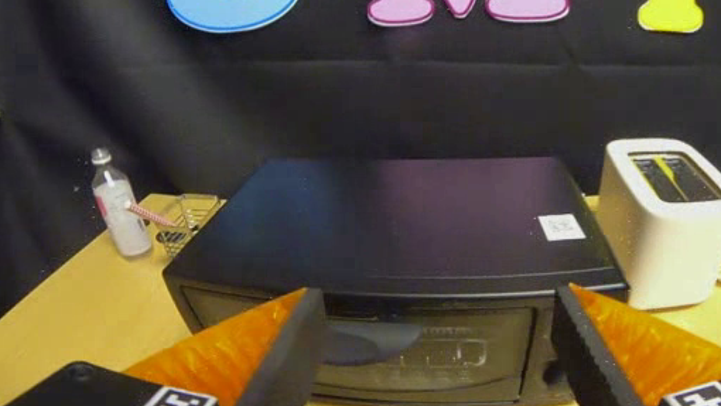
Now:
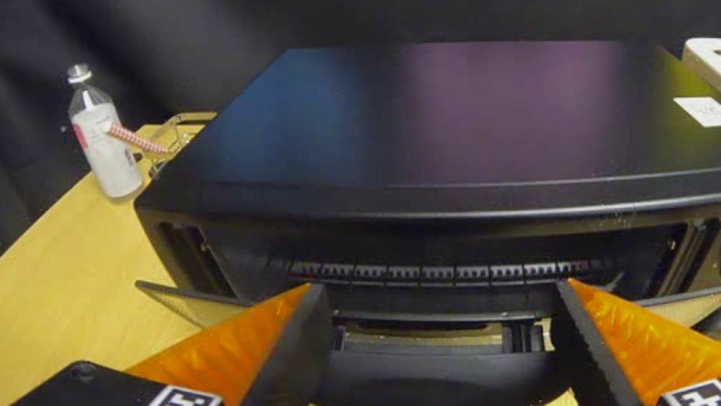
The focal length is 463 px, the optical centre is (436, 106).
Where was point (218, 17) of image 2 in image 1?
[216, 107]
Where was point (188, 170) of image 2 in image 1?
[194, 248]
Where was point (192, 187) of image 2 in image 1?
[196, 260]
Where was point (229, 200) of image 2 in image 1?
[224, 278]
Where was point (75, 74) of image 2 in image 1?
[98, 156]
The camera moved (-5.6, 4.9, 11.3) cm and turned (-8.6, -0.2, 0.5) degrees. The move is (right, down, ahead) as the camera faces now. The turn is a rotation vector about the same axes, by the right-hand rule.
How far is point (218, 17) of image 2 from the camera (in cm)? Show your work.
In image 1: (216, 107)
Lens distortion: too large to triangulate
Depth ~ 66.1 cm
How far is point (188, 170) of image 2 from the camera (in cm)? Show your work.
In image 1: (194, 248)
Lens distortion: too large to triangulate
Depth ~ 20.4 cm
